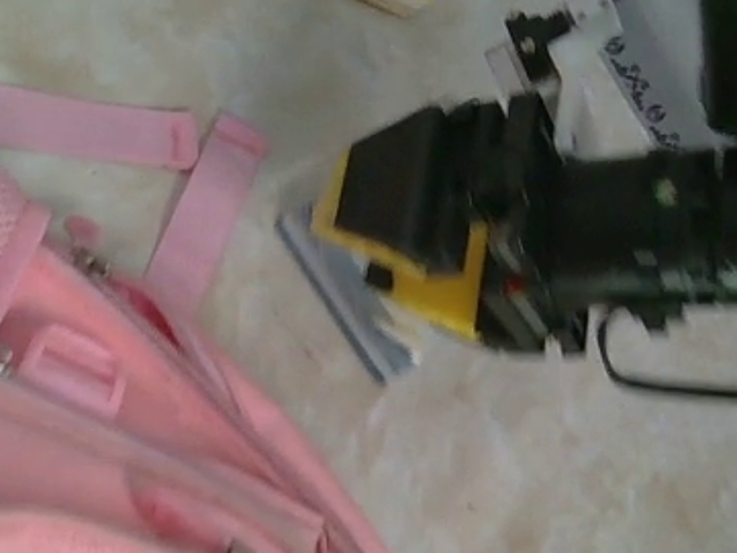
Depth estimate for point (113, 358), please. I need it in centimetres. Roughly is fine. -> Approx. 27cm
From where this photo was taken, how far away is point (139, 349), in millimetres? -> Approx. 278mm
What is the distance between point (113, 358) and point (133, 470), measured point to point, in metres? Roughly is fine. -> Approx. 0.05m
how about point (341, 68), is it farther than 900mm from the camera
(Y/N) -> N
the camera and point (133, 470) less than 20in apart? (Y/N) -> Y
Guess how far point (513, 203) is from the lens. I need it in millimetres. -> Approx. 273mm
